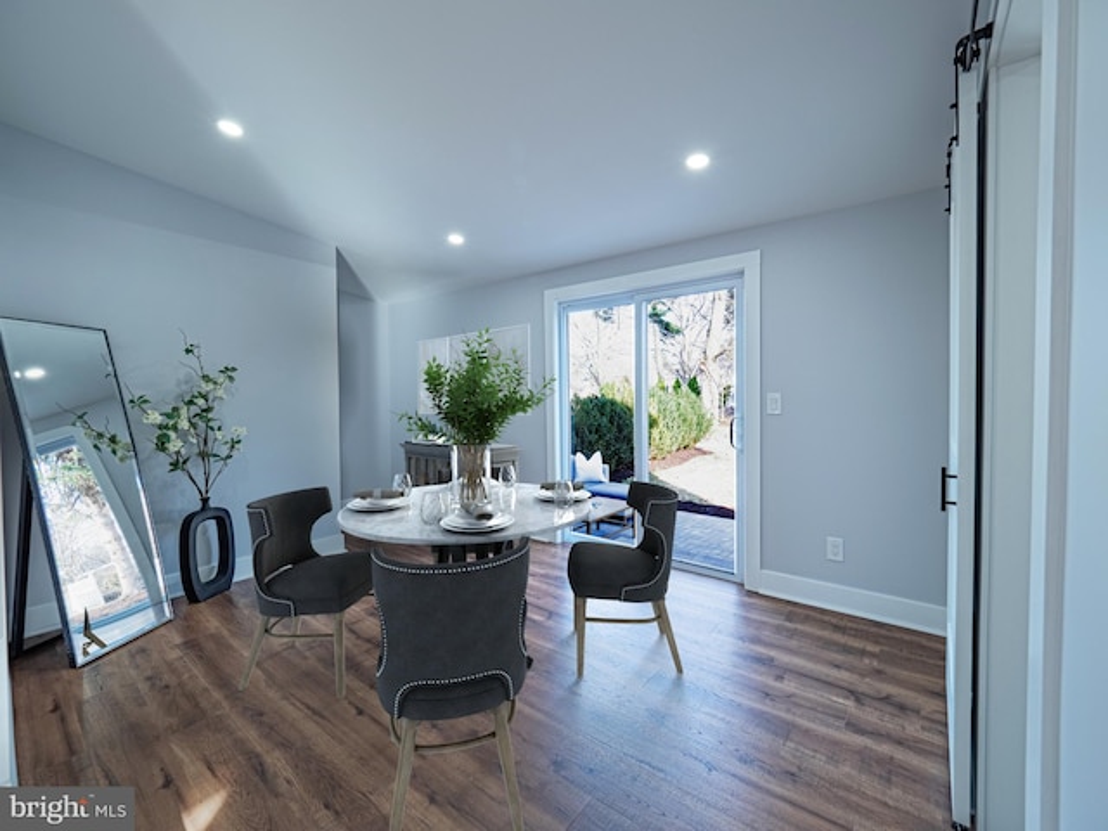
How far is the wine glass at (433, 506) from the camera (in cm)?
189.1
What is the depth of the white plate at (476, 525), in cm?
175.7
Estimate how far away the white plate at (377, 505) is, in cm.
206.1
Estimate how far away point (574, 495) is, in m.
2.264
